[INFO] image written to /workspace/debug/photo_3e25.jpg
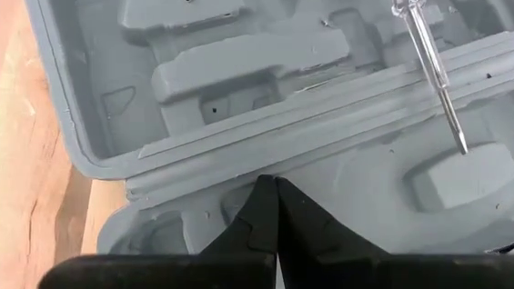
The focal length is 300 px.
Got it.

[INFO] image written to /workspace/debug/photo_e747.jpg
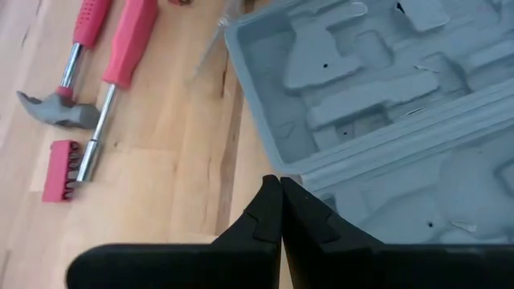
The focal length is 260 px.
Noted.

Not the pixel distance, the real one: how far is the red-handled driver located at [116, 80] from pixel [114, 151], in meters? Straight line: 0.057 m.
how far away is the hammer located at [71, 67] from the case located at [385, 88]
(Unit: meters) Close to 0.253 m.
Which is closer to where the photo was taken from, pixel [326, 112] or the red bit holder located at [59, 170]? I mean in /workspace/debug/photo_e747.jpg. Pixel [326, 112] is closer.
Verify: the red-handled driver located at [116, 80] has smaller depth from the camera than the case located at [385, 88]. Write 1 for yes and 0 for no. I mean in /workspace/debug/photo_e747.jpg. 0
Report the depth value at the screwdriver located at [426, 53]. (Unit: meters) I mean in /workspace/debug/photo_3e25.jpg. The depth is 0.111 m.
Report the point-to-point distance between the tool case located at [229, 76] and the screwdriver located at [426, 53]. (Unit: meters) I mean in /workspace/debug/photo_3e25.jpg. Estimated: 0.075 m.
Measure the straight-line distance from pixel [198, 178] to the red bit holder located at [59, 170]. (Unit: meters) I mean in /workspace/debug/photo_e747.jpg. They're about 0.115 m apart.
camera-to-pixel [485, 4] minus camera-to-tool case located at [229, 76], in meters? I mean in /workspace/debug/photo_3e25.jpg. 0.021 m more distance.
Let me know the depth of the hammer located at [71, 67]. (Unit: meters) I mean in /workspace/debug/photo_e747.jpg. I'd say 0.223 m.
